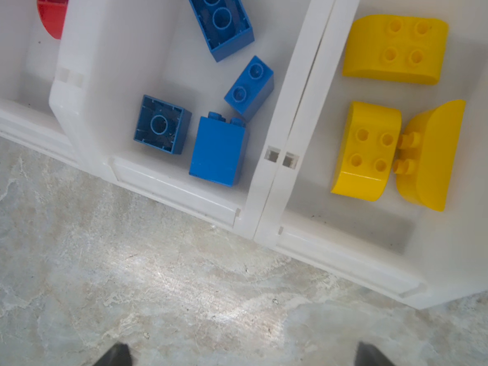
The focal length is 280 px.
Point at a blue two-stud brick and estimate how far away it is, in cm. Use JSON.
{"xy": [254, 85], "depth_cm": 17.3}
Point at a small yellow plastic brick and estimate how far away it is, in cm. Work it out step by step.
Pixel: (367, 154)
Endpoints: (341, 146), (393, 157)
Apparent span = sqrt((393 - 341)^2 + (157 - 146)^2) = 53 px
Physical span: about 3.5 cm
Depth = focal length * physical span / apparent span = 280 * 3.5 / 53 = 18.5 cm
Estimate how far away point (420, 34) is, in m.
0.174
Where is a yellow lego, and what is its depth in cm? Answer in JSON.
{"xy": [430, 138], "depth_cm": 17.0}
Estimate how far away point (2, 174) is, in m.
0.254
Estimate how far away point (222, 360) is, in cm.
24.3
